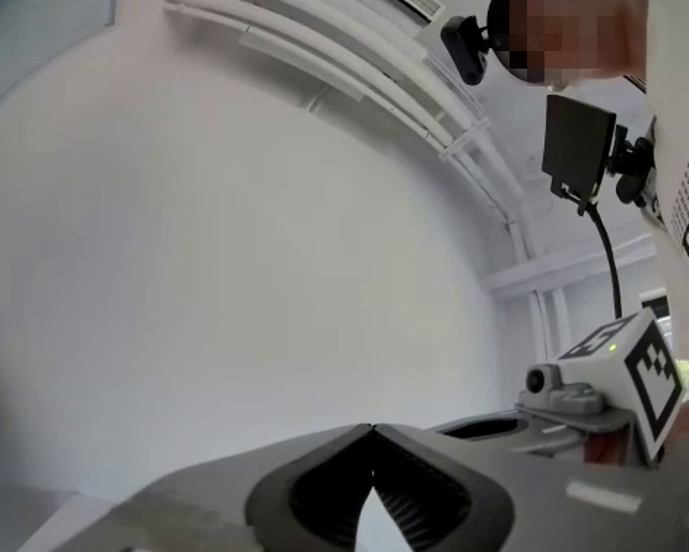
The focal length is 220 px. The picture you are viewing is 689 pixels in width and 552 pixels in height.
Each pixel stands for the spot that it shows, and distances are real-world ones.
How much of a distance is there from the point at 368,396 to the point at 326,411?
192mm

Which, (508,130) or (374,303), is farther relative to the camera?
(508,130)

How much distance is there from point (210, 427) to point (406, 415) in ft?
2.577

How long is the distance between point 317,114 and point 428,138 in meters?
0.740

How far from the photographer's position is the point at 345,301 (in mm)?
898

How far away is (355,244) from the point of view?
1.035 meters

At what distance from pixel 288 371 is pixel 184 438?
1.271ft

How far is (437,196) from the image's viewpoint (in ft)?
5.417

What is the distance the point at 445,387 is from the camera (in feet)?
3.348

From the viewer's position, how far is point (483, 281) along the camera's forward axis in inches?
62.41

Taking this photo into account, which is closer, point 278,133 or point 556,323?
point 278,133

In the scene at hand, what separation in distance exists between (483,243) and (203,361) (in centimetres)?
224.3

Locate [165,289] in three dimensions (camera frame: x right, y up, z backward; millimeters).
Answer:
(-559, -27, -594)

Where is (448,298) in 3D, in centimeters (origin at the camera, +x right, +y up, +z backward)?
(65.0, -13.1, -127.7)

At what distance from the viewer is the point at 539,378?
112mm

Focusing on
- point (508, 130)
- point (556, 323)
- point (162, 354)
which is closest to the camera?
point (162, 354)

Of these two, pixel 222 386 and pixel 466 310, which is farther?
pixel 466 310

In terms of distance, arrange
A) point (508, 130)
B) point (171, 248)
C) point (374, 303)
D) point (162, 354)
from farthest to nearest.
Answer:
point (508, 130), point (374, 303), point (171, 248), point (162, 354)

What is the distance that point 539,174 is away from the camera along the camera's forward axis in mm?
1617

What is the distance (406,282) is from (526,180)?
1856 millimetres

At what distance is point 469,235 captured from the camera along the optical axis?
67.94 inches

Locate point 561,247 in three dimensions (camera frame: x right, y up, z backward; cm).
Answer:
(173.0, 29.6, -131.8)

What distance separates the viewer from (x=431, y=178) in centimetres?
170.9
